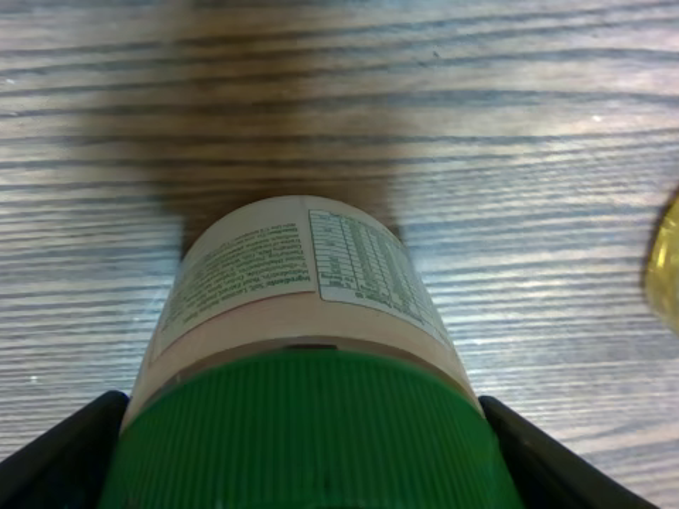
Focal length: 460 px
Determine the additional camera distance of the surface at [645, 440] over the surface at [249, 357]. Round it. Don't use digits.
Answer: Five inches.
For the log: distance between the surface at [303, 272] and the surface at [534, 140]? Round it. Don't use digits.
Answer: Three inches.
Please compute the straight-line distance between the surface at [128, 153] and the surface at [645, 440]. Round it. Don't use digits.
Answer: Eight inches.
